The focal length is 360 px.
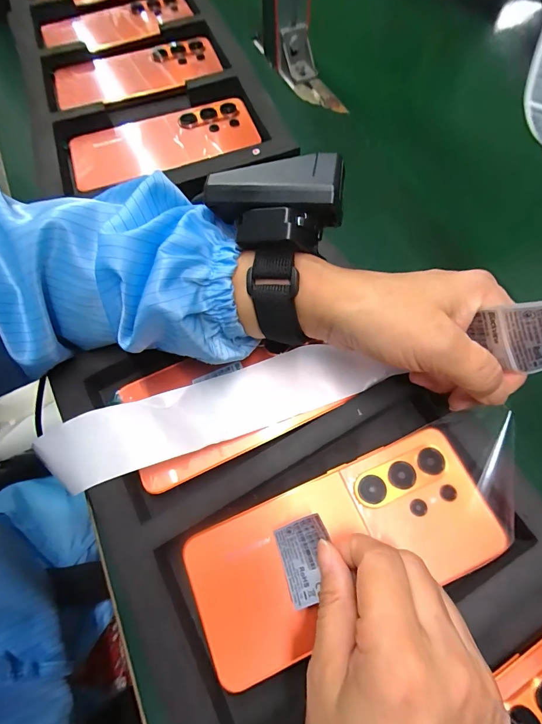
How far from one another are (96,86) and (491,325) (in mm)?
472

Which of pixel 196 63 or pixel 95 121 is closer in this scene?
pixel 95 121

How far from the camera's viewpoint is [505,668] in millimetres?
171

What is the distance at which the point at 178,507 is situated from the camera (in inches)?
8.08

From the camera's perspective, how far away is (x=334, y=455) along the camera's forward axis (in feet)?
0.750

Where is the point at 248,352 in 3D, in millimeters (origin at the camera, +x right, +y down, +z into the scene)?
(-14, -5, 237)

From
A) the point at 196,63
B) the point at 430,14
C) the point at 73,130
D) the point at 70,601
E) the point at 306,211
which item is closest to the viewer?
the point at 306,211

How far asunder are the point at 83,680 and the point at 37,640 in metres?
0.094

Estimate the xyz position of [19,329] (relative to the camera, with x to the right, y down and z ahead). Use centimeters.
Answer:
(-14.3, -1.8, 21.4)

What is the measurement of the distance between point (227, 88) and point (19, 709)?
495 mm

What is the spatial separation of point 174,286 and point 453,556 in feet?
0.686

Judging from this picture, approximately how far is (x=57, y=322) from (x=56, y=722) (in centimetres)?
22.3

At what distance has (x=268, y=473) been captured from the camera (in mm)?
208

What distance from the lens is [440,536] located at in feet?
0.648

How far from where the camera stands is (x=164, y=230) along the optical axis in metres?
0.189

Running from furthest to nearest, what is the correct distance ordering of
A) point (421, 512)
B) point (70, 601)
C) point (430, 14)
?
point (430, 14)
point (70, 601)
point (421, 512)

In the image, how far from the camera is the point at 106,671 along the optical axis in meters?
0.288

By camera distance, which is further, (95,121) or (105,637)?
(95,121)

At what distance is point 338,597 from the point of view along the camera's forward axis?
0.521 ft

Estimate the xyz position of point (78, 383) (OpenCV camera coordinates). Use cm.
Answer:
(-12.4, 1.5, 24.0)

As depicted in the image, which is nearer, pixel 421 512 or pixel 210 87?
pixel 421 512

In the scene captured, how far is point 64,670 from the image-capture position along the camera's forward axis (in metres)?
0.210

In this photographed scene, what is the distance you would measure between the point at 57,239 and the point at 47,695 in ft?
0.821
